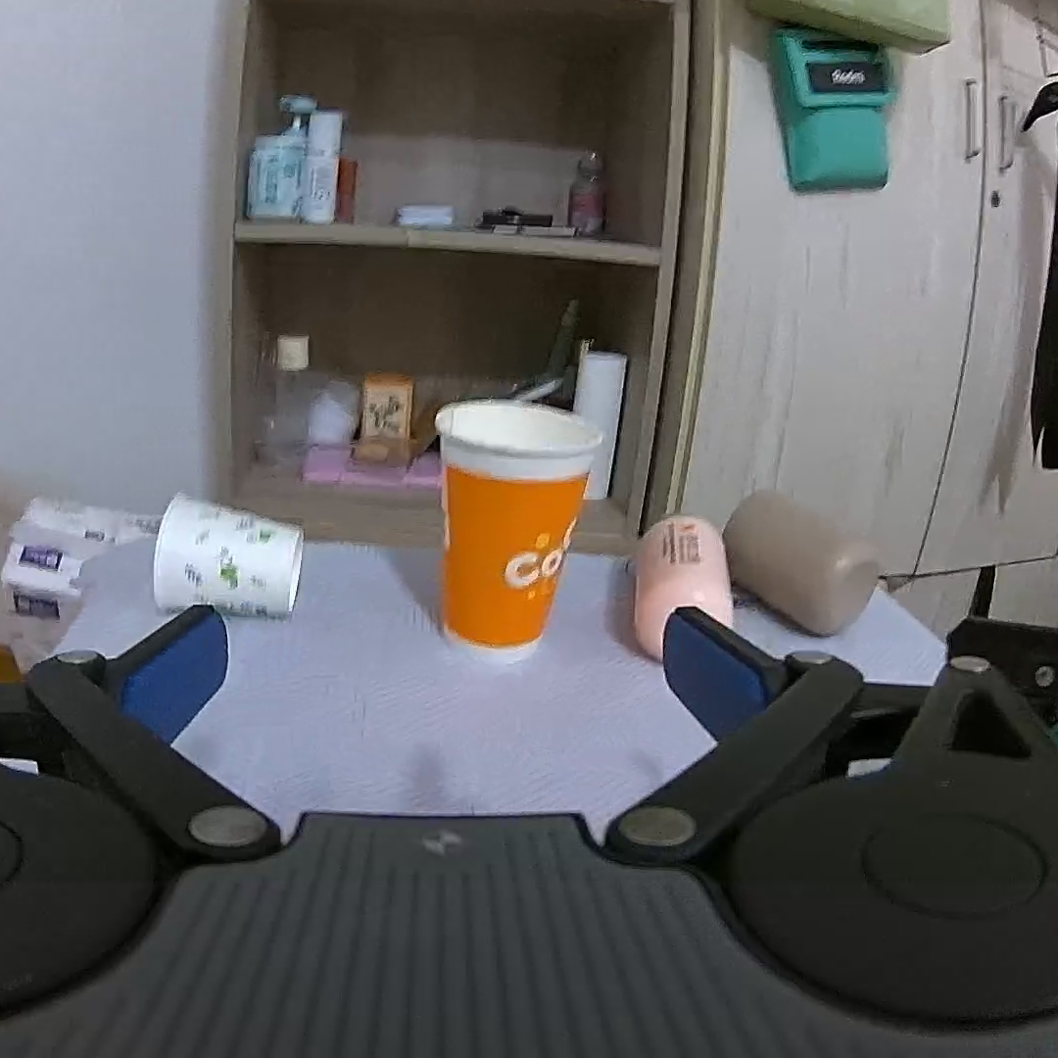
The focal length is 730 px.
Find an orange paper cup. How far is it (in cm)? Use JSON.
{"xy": [517, 464], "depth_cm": 37.2}
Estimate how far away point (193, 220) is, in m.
1.07
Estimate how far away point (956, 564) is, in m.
0.87
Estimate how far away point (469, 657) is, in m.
0.42
